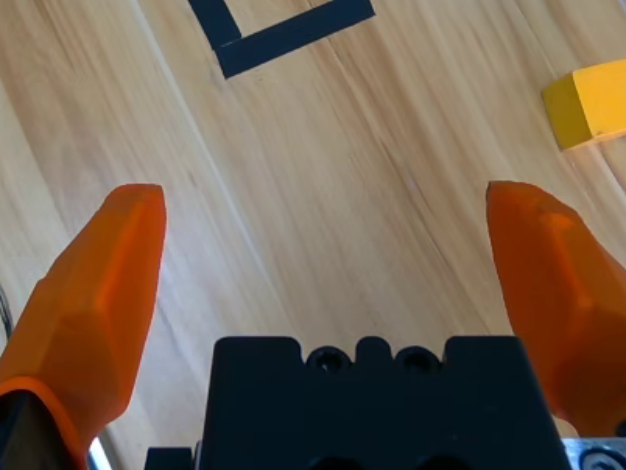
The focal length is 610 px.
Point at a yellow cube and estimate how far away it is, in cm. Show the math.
Location: (600, 103)
Edge pixels: (584, 69), (607, 139)
Size in the image = sqrt((607 - 584)**2 + (139 - 69)**2) = 74 px
Physical size ~ 4.1 cm
Distance = focal length * physical size / size in the image = 610 * 4.1 / 74 = 33.8 cm
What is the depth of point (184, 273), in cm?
34.5
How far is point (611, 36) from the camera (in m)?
0.39
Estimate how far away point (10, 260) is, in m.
0.34
